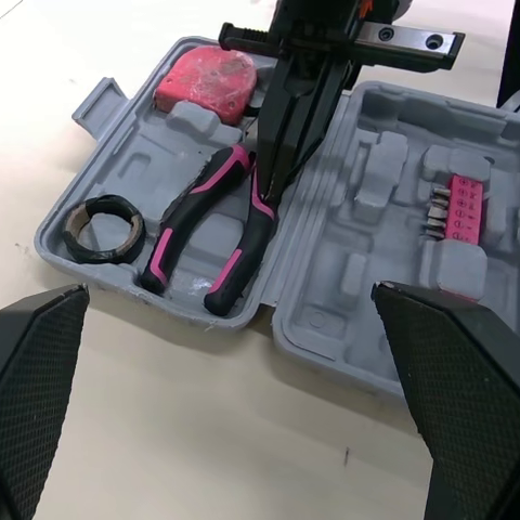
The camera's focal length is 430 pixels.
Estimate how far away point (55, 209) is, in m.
0.23
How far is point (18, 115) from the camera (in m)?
0.31
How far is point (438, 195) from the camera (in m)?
0.23
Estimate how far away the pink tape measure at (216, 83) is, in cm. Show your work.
Real span ≈ 6.0 cm
Opposite edges: (167, 74), (253, 91)
Apparent span = √((253 - 167)² + (91 - 74)²) = 88 px
Depth = focal length × real span / apparent span = 430 × 6.0 / 88 = 29.3 cm
